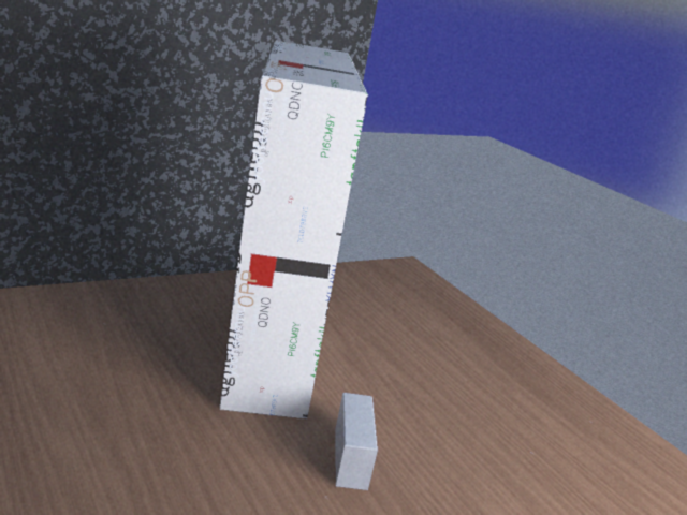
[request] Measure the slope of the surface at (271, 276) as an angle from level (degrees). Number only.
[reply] 90
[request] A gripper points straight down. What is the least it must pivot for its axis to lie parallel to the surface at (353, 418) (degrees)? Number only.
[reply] 90
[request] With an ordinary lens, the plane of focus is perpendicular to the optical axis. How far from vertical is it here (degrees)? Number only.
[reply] 23
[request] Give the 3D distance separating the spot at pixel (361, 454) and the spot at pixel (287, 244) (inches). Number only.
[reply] 5.8
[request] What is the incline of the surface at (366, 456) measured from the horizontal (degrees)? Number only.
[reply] 90
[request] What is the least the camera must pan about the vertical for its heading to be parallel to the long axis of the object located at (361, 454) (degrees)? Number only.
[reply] 5
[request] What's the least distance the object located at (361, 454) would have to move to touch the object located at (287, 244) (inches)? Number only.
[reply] 0.9
